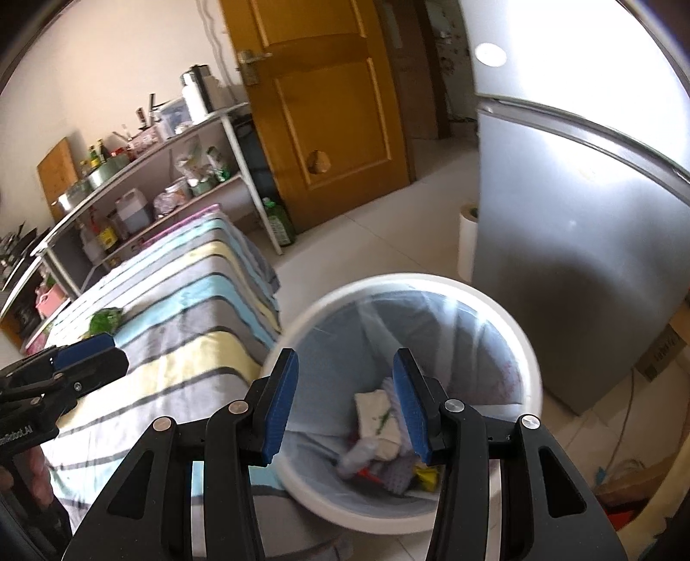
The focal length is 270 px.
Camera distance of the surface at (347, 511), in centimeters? The camera is 13.5 centimeters from the surface at (347, 511).
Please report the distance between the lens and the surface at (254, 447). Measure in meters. The depth is 0.063 meters.
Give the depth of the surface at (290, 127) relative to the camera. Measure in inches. Close to 40.1 inches.
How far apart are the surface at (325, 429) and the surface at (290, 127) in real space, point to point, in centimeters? Straight line: 118.4 centimeters.
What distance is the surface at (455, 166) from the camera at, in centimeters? Close to 165.9 centimeters.
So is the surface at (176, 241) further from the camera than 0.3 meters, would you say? Yes.
